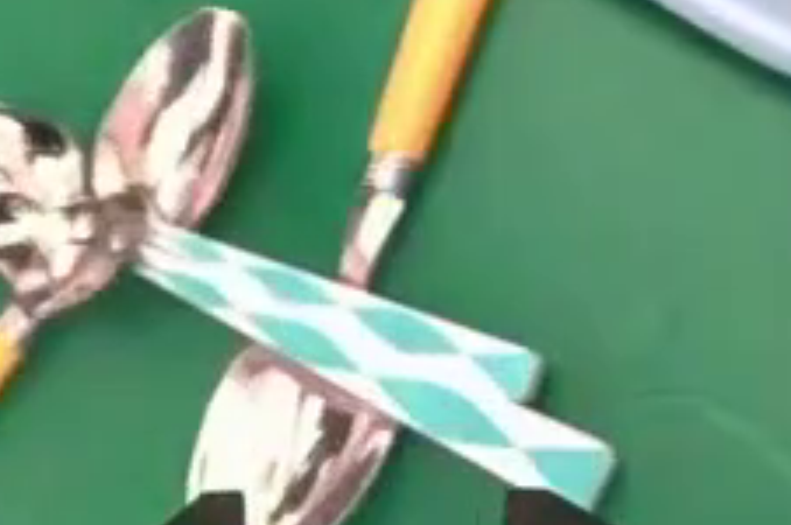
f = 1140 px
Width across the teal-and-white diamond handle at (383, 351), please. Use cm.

2.1 cm

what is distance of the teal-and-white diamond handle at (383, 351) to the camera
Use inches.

9.1 in

